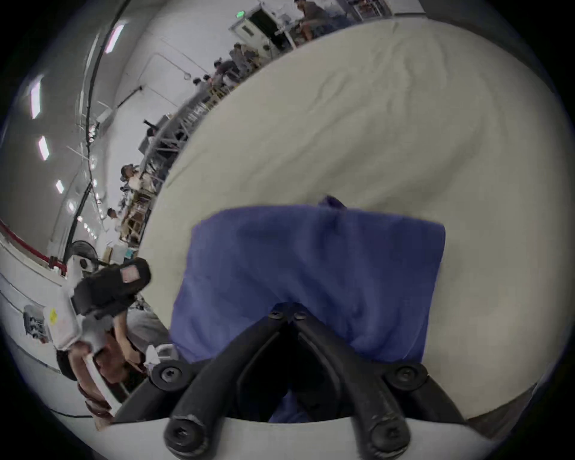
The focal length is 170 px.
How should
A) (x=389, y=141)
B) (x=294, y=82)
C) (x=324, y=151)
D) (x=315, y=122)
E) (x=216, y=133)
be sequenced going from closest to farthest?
(x=389, y=141)
(x=324, y=151)
(x=315, y=122)
(x=294, y=82)
(x=216, y=133)

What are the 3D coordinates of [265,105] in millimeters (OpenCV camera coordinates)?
(-58, -325, 367)

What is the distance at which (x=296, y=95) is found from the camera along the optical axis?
0.967 feet

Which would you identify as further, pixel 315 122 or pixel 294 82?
pixel 294 82

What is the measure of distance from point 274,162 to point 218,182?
15.2 centimetres

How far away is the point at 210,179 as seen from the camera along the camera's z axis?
0.362 metres

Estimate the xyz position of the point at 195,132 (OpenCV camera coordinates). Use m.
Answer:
(-0.673, -0.719, 1.000)

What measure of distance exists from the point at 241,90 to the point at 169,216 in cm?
79.4

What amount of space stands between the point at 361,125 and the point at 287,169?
0.354 feet

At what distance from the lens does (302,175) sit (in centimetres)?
18.7

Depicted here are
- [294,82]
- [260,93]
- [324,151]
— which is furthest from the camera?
[260,93]

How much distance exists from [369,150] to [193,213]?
36.3 centimetres

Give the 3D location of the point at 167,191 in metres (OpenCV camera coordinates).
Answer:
(-0.611, -0.195, 0.713)

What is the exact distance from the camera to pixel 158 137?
2.889 ft

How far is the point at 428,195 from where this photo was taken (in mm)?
101

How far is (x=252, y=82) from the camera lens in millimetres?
685

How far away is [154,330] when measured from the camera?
574 millimetres

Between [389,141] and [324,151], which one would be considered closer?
[389,141]

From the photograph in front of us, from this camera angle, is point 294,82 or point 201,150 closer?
point 294,82

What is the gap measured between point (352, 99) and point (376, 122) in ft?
0.262

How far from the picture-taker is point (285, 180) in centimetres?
20.1

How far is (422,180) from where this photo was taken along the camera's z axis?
0.351ft

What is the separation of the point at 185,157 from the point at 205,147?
31.2 cm
